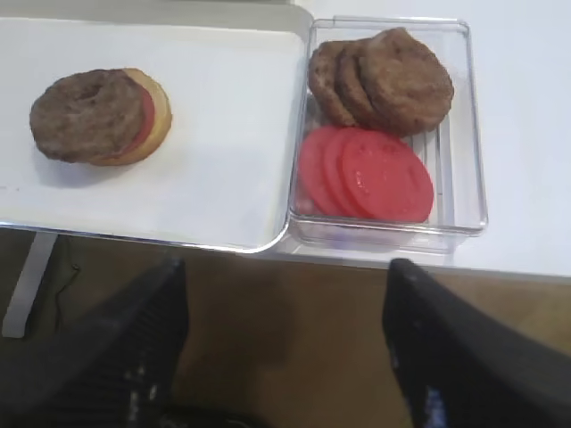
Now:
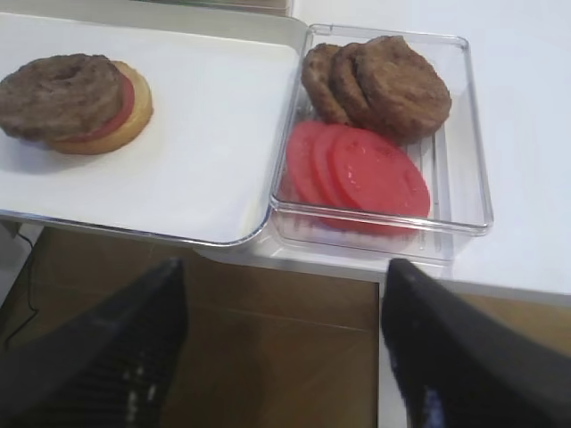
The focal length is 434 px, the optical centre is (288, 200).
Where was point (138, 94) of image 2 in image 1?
[157, 104]
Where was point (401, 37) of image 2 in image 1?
[402, 28]
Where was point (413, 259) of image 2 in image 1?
[417, 250]
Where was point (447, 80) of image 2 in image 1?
[449, 66]
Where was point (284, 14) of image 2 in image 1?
[286, 2]
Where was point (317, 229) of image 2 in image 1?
[331, 228]
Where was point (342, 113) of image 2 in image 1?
[348, 116]
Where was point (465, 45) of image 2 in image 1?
[466, 31]
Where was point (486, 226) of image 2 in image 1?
[481, 228]
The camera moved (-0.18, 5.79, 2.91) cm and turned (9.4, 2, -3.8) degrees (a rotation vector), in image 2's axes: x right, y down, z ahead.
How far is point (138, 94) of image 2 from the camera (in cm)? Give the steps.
Same point in image 1: (157, 104)
Lens distortion: small
With the camera's turn undone = (157, 104) rotated by (-9.4, -2, 3.8) degrees = (148, 167)
Parallax in y = 167 − 94 = 73 px
Pixels from centre = 167 − 200 = -33 px
Depth = (focal length × move down − pixels from centre × move ahead) ÷ parallax = (434 × 5.79 − (-33) × 2.91) ÷ 73 = (2512.86 − (-96.03)) ÷ 73 = 2608.89 ÷ 73 = 35.7 cm
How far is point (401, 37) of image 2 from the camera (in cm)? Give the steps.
Same point in image 1: (402, 28)
Lens distortion: small
With the camera's turn undone = (402, 28) rotated by (-9.4, -2, 3.8) degrees = (389, 114)
Parallax in y = 114 − 37 = 77 px
Pixels from centre = 114 − 200 = -86 px
Depth = (focal length × move down − pixels from centre × move ahead) ÷ parallax = (434 × 5.79 − (-86) × 2.91) ÷ 77 = (2512.86 − (-250.26)) ÷ 77 = 2763.12 ÷ 77 = 35.9 cm
